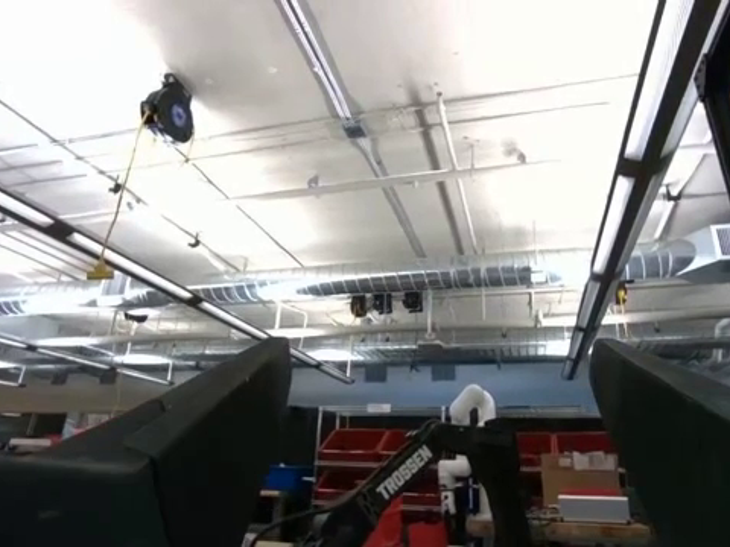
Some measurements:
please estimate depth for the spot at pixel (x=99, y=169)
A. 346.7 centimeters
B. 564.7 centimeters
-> A.
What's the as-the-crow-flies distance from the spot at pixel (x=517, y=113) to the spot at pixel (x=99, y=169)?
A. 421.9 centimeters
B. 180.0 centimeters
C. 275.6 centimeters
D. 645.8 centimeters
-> C.
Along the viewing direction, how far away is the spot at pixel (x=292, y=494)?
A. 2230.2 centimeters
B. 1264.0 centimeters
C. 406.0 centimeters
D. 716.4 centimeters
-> C.
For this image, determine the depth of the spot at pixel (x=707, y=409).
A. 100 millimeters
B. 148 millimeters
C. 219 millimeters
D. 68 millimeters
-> D.
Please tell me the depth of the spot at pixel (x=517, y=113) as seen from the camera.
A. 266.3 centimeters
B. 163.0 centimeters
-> A.
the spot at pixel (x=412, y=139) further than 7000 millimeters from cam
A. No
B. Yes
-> A.
